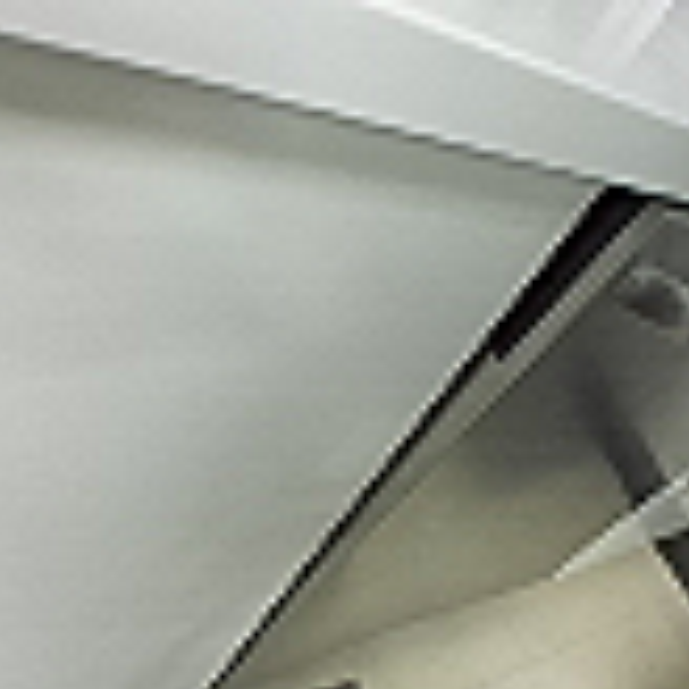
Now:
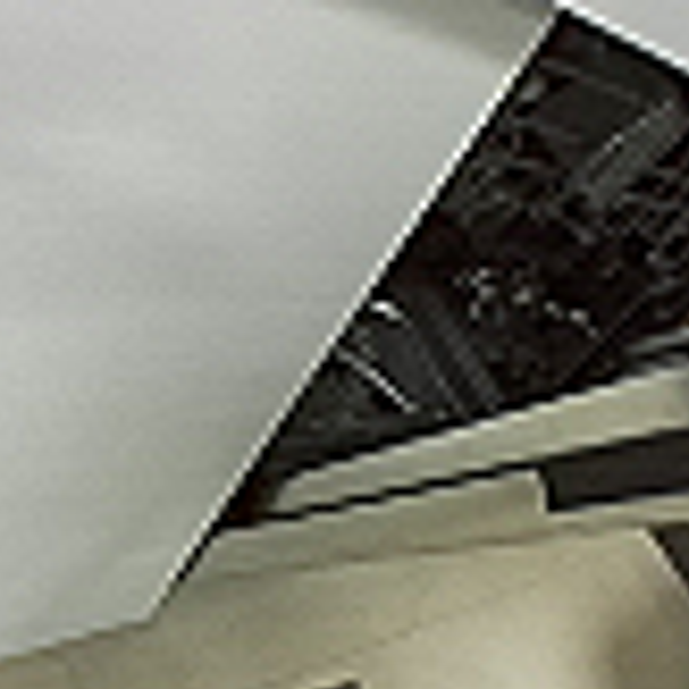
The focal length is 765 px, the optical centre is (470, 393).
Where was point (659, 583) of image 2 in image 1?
out of view
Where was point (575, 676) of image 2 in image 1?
out of view
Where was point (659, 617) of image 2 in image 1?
out of view
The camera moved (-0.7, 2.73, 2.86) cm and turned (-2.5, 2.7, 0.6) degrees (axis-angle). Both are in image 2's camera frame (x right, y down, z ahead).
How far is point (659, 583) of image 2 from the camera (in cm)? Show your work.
Match in image 1: out of view, so can't triangulate
Estimated depth ~ 162.4 cm
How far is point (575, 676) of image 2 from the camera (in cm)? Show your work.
Match in image 1: out of view, so can't triangulate
Estimated depth ~ 131.7 cm
